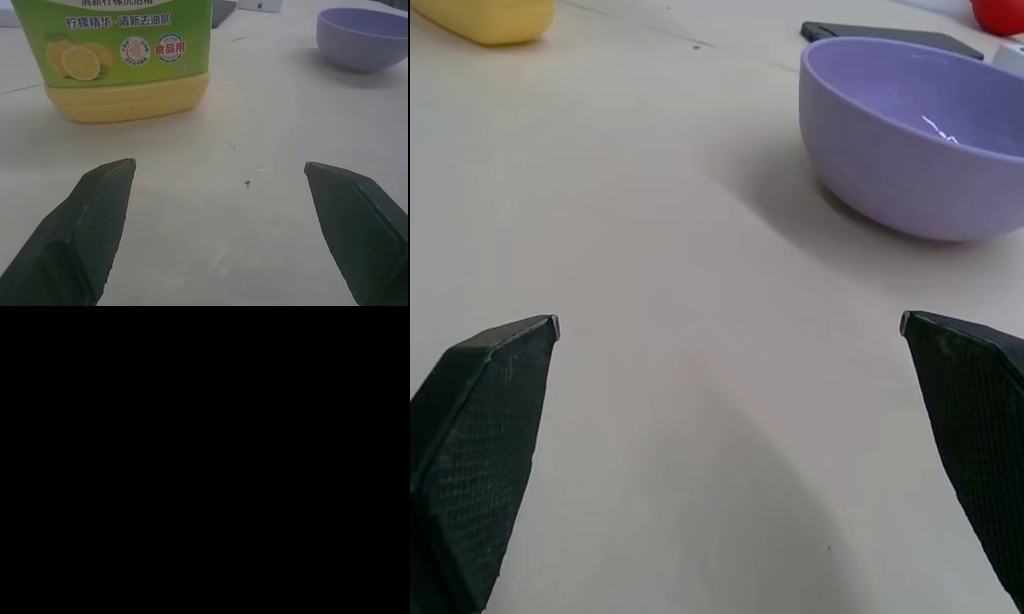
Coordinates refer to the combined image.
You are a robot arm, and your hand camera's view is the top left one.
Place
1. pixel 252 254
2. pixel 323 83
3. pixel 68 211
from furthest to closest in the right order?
1. pixel 323 83
2. pixel 252 254
3. pixel 68 211

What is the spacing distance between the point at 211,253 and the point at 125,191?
7.0 centimetres

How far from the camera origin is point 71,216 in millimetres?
61

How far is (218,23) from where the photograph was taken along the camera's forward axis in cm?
43.7

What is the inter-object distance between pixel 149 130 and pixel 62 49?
8.6cm

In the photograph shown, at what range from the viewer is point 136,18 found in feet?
0.560

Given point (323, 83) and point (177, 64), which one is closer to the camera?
point (177, 64)

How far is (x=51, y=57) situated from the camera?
0.177 metres

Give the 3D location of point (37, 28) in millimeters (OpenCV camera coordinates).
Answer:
(-110, -83, 164)

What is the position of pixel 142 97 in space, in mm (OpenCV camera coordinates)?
(-50, -47, 208)

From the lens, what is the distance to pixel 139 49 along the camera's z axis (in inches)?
7.26

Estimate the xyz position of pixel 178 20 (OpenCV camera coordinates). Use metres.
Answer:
(-0.018, -0.096, 0.178)

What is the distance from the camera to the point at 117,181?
82mm

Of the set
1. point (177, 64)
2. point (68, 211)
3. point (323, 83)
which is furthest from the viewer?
point (323, 83)

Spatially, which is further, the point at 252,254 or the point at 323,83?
the point at 323,83

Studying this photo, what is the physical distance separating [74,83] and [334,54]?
0.298m

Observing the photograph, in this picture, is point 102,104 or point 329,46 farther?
point 329,46

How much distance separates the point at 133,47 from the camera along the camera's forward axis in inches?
7.19

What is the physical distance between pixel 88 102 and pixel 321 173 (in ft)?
0.595

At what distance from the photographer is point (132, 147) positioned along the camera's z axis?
0.201 metres

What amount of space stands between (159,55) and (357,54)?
0.793 ft

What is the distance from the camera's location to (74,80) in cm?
18.9

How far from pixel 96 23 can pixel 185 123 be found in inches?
3.97
